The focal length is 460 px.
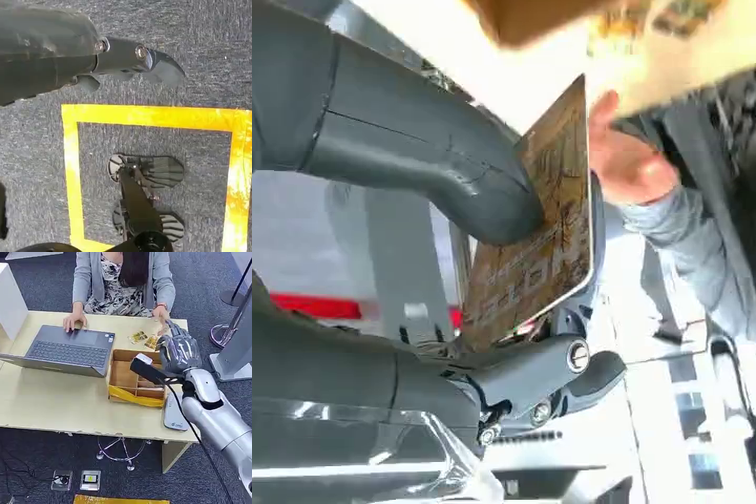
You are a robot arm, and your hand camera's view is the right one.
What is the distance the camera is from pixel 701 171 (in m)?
0.675

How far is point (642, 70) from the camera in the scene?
50.6cm

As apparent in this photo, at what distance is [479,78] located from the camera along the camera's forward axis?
18.61 inches

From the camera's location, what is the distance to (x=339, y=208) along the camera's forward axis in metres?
1.170

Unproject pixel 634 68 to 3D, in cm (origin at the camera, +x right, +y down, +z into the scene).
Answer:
(14.7, -20.6, 50.2)

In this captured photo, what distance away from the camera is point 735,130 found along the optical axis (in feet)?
2.253

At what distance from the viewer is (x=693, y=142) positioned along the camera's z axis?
2.228ft

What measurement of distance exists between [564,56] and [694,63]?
0.161 m

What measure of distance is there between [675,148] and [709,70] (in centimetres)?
18.8

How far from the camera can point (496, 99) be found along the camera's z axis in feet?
1.690

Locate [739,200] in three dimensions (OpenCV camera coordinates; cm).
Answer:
(34.8, -7.7, 64.8)

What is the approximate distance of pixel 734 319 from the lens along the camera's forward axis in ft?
2.224

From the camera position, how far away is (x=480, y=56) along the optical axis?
0.441 meters

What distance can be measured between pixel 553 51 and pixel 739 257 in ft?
1.358

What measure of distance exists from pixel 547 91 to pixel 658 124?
27.9cm

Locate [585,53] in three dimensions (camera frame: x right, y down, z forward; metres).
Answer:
(0.085, -0.205, 0.464)
